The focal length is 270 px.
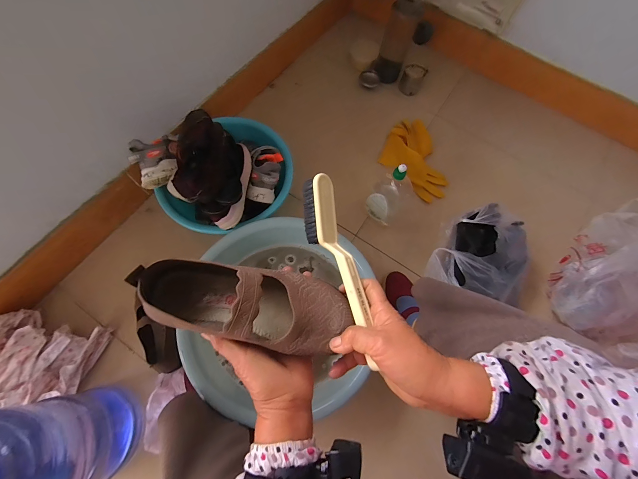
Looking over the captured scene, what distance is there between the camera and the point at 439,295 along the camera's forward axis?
53.9 cm

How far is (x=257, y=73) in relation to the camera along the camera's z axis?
3.444 feet

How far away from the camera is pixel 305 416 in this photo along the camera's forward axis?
27.8cm

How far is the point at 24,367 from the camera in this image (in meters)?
0.605

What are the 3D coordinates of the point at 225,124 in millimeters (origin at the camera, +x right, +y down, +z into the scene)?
(-270, -333, 785)

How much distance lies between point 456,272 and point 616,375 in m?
0.532

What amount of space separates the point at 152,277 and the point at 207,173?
14.09 inches

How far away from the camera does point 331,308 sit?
30.6cm

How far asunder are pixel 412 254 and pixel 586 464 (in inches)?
26.24

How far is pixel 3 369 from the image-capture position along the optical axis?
0.601 metres

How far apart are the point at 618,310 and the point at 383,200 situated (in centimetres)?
63.6

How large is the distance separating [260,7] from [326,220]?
105.7cm

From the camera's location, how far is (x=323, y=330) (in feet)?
0.980

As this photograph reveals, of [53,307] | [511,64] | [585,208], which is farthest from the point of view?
[511,64]

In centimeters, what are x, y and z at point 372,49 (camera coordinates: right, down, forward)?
(22.1, -77.7, 110.8)

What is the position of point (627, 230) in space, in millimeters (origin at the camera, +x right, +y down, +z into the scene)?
(878, -25, 769)

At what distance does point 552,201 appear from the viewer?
3.483 feet

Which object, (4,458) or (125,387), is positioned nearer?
(4,458)

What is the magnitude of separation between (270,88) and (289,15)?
279 mm

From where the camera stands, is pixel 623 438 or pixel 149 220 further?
pixel 149 220

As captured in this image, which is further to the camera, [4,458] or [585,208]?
[585,208]

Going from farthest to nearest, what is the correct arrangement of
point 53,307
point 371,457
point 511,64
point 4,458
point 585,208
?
point 511,64
point 585,208
point 53,307
point 371,457
point 4,458

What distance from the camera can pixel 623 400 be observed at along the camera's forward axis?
22.3 centimetres
